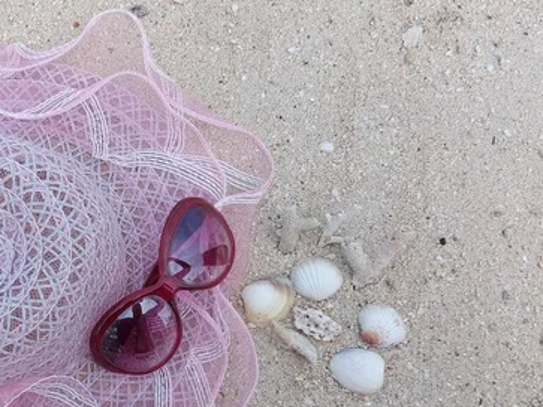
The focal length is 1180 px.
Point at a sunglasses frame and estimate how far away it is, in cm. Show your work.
Pixel: (162, 285)
Edge pixels: (105, 368), (214, 207)
Span in pixels = √((214 - 105)² + (368 - 207)²) = 194 px
Actual span ≈ 13.6 cm
Distance = focal length × actual span / span in pixels = 1180 × 13.6 / 194 = 82.7 cm
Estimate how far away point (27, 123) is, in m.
0.89
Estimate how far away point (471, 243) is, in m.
0.99
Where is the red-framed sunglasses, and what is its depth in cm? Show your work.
Pixel: (154, 303)
Edge pixels: (112, 370), (217, 211)
Span in pixels = √((217 - 112)² + (370 - 211)²) = 191 px
Actual span ≈ 13.6 cm
Distance = focal length × actual span / span in pixels = 1180 × 13.6 / 191 = 84.0 cm
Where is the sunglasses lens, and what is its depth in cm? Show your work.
Pixel: (141, 335)
Edge pixels: (111, 364), (171, 307)
Span in pixels = √((171 - 111)² + (364 - 307)²) = 83 px
Actual span ≈ 6.0 cm
Distance = focal length × actual span / span in pixels = 1180 × 6.0 / 83 = 85.3 cm
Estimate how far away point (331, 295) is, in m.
0.97
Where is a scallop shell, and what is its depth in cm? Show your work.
Pixel: (316, 279)
Edge pixels: (290, 276), (343, 282)
Span in pixels = √((343 - 290)² + (282 - 276)²) = 53 px
Actual span ≈ 4.3 cm
Distance = focal length × actual span / span in pixels = 1180 × 4.3 / 53 = 95.7 cm
